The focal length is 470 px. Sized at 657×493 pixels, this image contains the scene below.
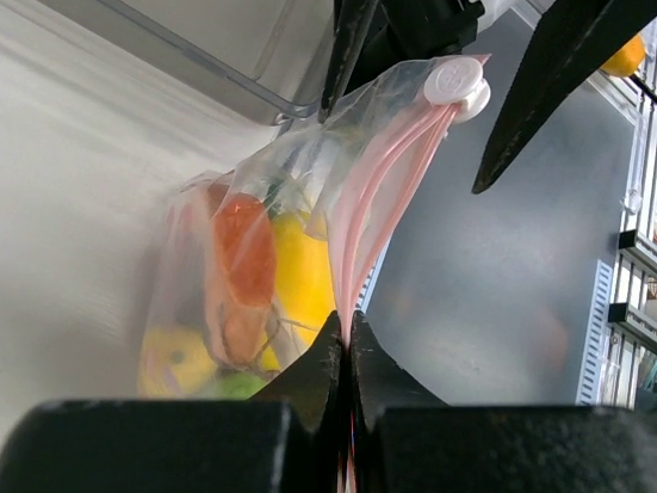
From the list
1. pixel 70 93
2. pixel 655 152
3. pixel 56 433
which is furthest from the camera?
pixel 655 152

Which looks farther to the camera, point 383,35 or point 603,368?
point 603,368

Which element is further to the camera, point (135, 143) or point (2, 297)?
point (135, 143)

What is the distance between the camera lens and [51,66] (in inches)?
15.33

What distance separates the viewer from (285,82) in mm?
486

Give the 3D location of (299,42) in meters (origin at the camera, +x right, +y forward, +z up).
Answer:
(-0.030, 0.505, 0.217)

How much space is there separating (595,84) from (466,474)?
0.886m

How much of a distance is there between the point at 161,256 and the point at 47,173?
104 millimetres

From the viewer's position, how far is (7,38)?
0.379m

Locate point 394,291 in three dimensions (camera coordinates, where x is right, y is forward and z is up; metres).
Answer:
(0.070, 0.495, -0.049)

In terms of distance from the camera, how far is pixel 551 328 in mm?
594

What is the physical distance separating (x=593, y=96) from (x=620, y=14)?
728 mm

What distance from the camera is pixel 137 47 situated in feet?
1.363

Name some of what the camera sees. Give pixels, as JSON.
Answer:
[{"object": "pink zipper", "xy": [377, 189]}, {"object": "white slider", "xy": [454, 81]}]

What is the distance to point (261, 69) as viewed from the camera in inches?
18.80

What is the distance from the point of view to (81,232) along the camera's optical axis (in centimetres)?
37.3

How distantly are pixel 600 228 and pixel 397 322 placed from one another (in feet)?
1.327

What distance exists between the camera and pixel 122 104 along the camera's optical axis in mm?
408
